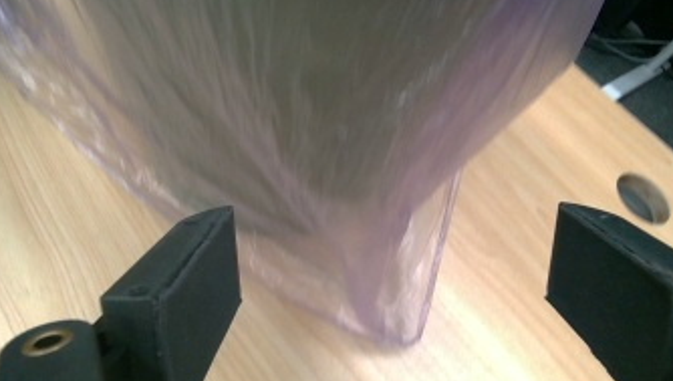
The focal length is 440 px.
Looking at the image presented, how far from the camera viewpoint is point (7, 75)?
0.28 meters

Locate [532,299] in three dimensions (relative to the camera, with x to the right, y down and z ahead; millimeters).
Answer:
(127, 70, 276)

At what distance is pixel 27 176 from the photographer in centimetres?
24.5

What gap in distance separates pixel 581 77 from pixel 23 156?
45.8 centimetres

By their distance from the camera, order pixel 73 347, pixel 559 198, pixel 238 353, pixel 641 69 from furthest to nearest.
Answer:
pixel 641 69 > pixel 559 198 > pixel 238 353 > pixel 73 347

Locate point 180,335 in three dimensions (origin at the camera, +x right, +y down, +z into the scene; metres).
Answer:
(-0.025, 0.023, 0.070)

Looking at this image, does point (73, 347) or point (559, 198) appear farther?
point (559, 198)

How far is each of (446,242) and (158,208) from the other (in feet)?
0.58

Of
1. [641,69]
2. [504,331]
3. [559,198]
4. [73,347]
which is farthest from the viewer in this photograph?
[641,69]

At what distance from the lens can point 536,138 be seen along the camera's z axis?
1.177 ft

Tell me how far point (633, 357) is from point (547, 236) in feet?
0.84

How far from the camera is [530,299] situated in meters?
0.28

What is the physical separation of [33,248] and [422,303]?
209 millimetres

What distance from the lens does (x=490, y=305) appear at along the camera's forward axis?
0.876 feet

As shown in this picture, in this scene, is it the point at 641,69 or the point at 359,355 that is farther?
the point at 641,69

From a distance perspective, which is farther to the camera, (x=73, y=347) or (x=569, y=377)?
(x=569, y=377)

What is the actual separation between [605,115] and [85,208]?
424mm

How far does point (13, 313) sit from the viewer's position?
20.9 centimetres

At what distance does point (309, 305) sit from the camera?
241mm

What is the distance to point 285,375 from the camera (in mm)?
220

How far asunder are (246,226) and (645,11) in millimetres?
1967

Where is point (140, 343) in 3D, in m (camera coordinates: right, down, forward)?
(-0.029, 0.022, 0.065)

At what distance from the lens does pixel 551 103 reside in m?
0.39
